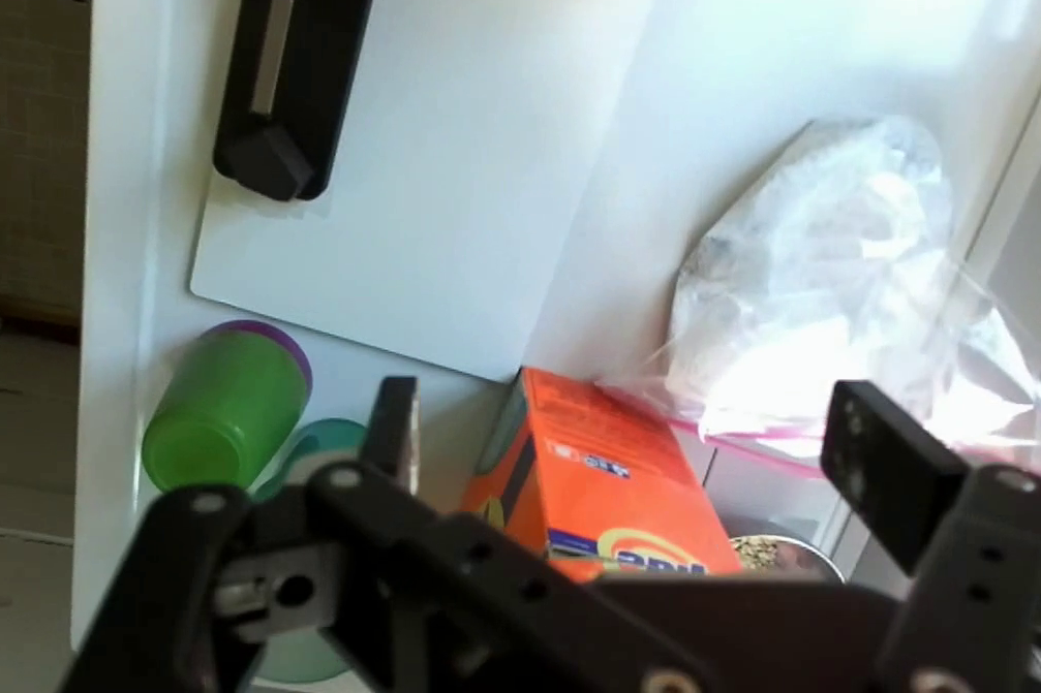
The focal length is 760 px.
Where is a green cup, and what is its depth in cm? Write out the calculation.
Location: (224, 420)
Opposite edges: (170, 384), (283, 441)
Size in pixels = √((283 - 170)² + (441 - 384)²) = 127 px
Real size ≈ 6.6 cm
Depth = focal length × real size / size in pixels = 760 × 6.6 / 127 = 39.5 cm
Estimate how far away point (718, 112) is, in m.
0.414
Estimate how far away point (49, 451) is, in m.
1.122
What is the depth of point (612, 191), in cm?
43.0
